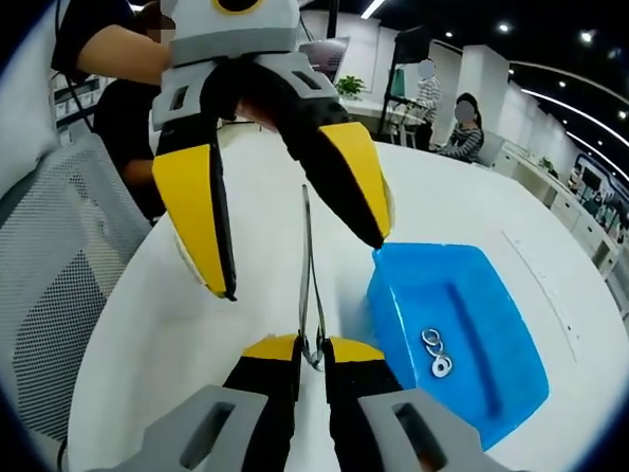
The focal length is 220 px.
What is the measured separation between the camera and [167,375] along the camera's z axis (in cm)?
11.5

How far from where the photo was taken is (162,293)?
0.171 metres

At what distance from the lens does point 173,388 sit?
108 millimetres

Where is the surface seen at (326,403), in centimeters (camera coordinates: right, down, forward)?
(0.8, 11.3, 12.0)

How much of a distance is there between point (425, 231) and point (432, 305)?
0.131m

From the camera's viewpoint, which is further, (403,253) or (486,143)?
(486,143)

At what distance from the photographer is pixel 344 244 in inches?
9.85

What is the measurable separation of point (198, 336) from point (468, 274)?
0.255 m

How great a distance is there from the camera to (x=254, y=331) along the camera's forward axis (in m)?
0.159

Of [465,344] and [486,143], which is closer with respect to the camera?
[465,344]

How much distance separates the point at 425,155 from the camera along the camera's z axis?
0.637 m

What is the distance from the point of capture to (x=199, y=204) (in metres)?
0.057

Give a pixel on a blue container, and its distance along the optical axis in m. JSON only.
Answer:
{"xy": [482, 296], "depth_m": 0.163}

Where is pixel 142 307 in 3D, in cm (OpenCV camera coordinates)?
(-16.0, 6.6, 15.4)

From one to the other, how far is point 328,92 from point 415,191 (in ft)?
1.154

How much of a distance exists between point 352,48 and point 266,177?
445.7 centimetres

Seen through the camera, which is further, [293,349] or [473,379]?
[473,379]

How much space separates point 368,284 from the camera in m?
0.208
